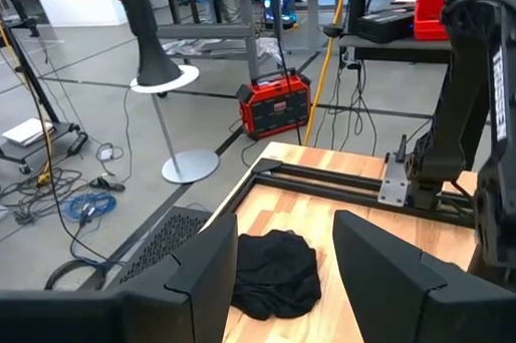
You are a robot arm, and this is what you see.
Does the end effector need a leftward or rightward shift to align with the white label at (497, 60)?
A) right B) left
A
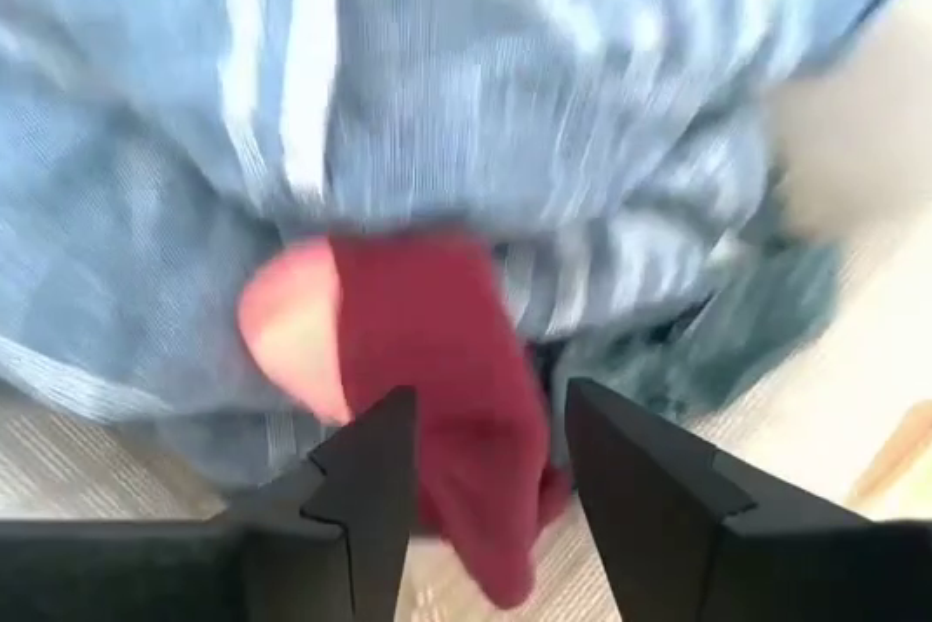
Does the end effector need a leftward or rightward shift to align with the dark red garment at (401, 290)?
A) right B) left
B
